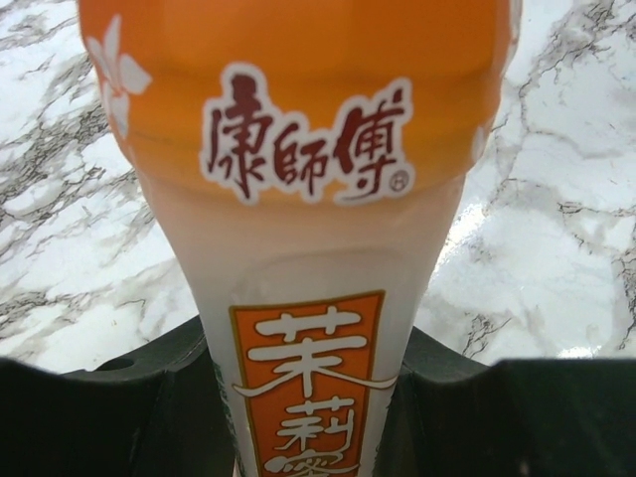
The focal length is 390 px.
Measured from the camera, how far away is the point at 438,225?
6.1 cm

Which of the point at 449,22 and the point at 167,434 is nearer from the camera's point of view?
the point at 449,22

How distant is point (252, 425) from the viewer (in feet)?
0.259

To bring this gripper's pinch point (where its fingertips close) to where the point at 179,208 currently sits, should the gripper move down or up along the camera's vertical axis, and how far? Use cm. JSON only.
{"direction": "up", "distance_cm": 2.3}

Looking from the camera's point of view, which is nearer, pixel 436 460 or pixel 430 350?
pixel 436 460

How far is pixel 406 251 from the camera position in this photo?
6.0 centimetres

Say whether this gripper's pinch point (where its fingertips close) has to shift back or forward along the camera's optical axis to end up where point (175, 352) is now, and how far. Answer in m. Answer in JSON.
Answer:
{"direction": "back", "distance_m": 0.066}

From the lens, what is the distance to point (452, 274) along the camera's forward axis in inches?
8.42

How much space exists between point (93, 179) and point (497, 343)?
26.9 cm

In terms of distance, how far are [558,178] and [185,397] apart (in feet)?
0.793

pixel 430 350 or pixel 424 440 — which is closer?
pixel 424 440

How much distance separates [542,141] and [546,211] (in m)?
0.051

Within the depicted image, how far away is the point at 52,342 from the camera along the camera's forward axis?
0.709ft

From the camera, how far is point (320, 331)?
65 mm

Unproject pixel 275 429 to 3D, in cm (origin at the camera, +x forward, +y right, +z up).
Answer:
(7.9, -0.9, -3.8)

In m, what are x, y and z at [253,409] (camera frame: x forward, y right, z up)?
(0.076, -0.013, -0.033)

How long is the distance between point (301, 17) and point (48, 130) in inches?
12.61

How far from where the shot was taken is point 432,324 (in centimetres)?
20.4

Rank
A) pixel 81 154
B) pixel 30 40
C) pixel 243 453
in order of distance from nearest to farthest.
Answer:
pixel 243 453 → pixel 81 154 → pixel 30 40

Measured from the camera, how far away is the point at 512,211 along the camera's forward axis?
0.744ft

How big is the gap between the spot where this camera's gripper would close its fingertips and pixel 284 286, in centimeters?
9.1

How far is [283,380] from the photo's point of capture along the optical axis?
0.231 feet

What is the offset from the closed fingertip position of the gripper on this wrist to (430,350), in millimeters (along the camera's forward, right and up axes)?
(-65, 30, -4)

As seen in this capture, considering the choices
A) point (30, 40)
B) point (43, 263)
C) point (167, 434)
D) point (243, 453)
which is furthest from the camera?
point (30, 40)

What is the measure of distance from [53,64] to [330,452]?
1.220 feet

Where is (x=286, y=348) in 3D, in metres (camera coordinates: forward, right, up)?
(0.066, -0.006, -0.018)

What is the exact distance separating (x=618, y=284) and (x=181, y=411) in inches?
8.89
